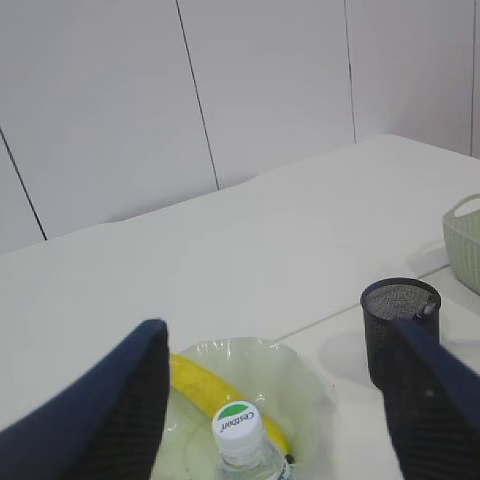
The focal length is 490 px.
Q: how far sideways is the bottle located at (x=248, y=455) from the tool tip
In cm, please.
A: Left: 1.4 cm
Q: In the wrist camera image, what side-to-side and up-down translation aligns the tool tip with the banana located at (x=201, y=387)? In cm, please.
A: Left: 7.4 cm, down: 28.2 cm
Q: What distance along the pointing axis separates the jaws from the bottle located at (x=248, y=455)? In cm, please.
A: 13.9 cm
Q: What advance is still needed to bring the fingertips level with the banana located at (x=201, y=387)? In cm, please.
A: 33.0 cm
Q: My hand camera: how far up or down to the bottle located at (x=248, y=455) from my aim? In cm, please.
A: Down: 17.7 cm
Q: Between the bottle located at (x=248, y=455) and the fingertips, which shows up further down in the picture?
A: The bottle located at (x=248, y=455)
